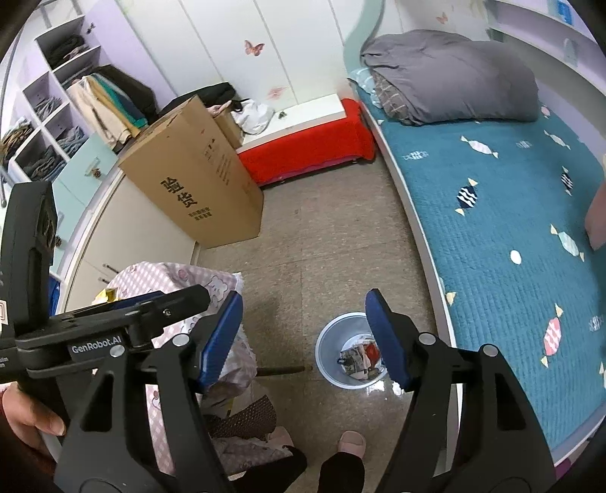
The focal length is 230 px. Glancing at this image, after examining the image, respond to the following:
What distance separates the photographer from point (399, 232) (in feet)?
3.56

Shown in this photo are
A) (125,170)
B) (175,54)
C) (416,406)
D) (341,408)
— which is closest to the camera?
(416,406)

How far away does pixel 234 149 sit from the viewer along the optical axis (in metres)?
1.28

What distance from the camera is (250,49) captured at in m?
1.07

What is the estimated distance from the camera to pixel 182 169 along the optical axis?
954 millimetres

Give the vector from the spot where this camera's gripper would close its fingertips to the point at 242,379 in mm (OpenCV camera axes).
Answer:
(-125, 257, 265)

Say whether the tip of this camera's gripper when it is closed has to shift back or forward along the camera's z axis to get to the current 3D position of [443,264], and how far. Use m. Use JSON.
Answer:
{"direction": "forward", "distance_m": 0.395}

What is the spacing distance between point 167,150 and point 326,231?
89.0 centimetres

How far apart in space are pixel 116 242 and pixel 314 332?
1031 millimetres

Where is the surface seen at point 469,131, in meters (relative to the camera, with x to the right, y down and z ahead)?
(0.700, -0.433, 0.736)

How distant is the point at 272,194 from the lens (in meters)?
1.56

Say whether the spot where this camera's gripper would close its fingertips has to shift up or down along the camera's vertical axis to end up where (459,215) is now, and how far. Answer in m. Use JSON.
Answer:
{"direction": "up", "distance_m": 0.088}

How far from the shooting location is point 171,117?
0.83 metres

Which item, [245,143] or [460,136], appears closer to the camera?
[460,136]

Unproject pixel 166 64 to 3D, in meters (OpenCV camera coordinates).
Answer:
(-0.915, -1.116, 1.031)

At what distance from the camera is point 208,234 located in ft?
4.47

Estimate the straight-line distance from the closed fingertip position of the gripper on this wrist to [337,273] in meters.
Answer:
0.98

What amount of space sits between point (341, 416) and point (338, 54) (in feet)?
6.16

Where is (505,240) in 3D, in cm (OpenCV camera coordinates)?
(56.0, 1.9, 47.3)

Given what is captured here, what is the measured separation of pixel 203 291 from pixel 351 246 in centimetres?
104.6

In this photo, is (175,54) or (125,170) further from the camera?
(175,54)

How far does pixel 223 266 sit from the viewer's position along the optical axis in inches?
53.40

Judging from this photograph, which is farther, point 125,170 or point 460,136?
point 125,170

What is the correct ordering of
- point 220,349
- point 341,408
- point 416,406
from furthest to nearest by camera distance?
point 341,408
point 220,349
point 416,406

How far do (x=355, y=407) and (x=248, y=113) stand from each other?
5.240 ft

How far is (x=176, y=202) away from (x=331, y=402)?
122.6 cm

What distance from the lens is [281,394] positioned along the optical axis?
32.87 inches
